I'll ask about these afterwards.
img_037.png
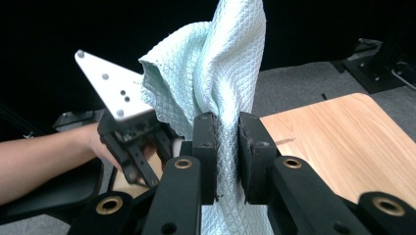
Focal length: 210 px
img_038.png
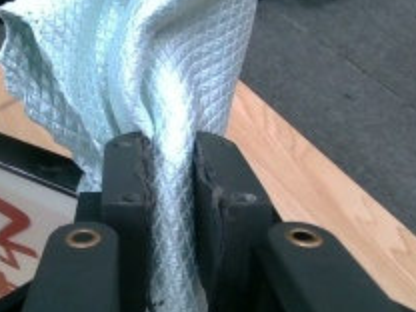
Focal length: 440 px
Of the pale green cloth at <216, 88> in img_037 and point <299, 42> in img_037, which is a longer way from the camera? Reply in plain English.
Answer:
Point <299, 42> in img_037.
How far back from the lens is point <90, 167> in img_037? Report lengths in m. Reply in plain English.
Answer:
It's roughly 0.369 metres from the lens.
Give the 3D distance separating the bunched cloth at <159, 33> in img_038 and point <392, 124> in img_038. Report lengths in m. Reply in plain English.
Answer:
Around 1.318 metres, point to point.
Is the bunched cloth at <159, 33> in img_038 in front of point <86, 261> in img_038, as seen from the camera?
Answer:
no
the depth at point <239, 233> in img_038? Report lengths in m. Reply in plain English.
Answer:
The camera is 0.077 metres from point <239, 233> in img_038.
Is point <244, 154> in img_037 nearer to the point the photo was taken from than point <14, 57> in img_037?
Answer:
yes
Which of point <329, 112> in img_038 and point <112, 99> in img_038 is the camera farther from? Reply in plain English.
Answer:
That's point <329, 112> in img_038.
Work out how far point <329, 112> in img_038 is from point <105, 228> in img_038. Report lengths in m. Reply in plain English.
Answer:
roughly 1.312 metres
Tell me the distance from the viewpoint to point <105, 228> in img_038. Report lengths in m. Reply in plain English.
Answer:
Maybe 0.071 metres.
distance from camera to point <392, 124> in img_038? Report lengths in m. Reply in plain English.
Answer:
Estimated at 1.309 metres.
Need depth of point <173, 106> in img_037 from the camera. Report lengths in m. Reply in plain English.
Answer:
Maybe 0.114 metres.
